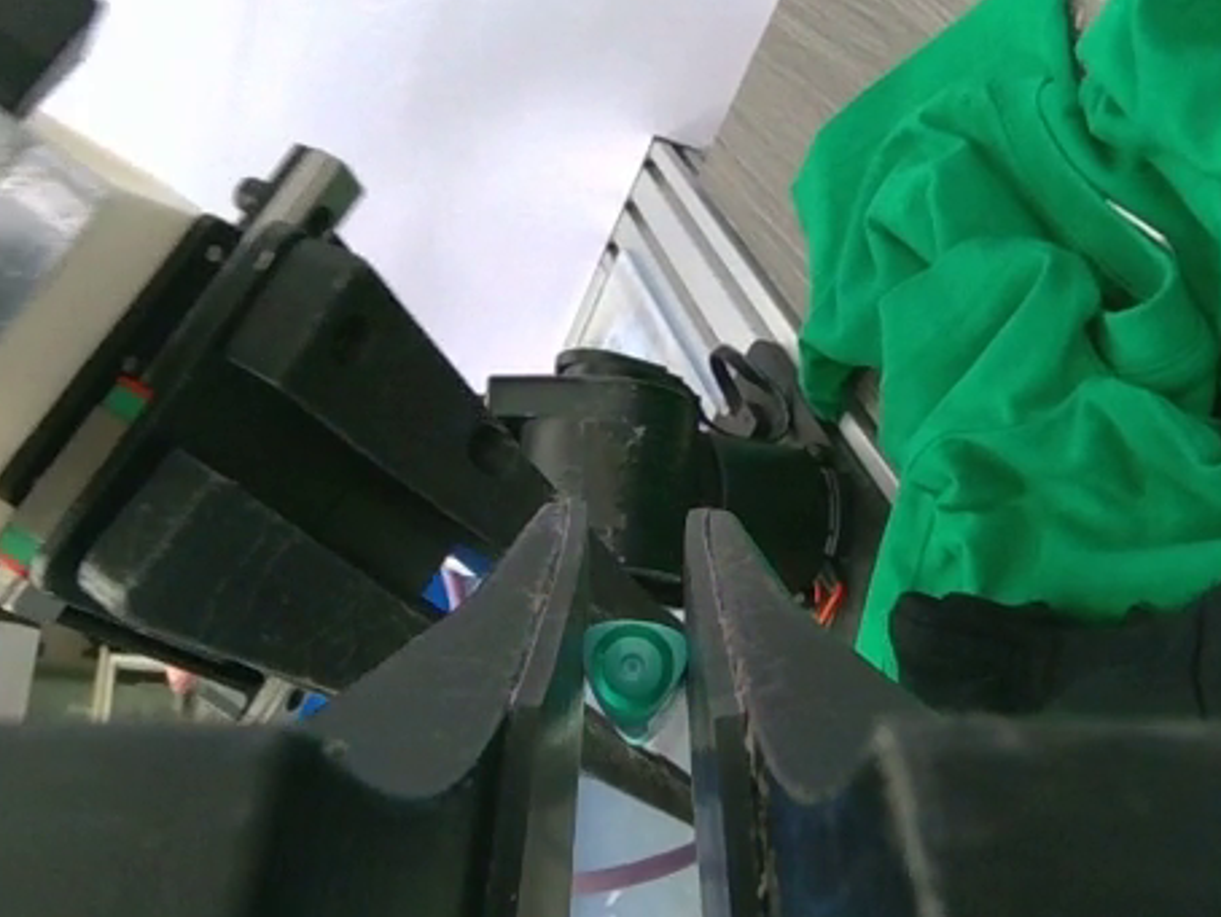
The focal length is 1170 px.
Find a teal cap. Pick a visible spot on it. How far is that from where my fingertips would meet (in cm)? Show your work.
Where the fingertips would meet: pixel (631, 538), depth ≈ 14.9 cm
Teal cap: pixel (633, 652), depth ≈ 12.8 cm
Ahead = object depth − fingertip depth = 12.8 − 14.9 = -2.1 cm
Right of the fingertips ≈ 0.1 cm
Down from the fingertips ≈ 1.0 cm
Straight-line distance = √(ahead² + right² + down²) = √((-2.1)² + 0.1² + 1.0²) = 2.3 cm
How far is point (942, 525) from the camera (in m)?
0.361
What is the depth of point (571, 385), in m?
0.419
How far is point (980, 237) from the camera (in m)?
0.380
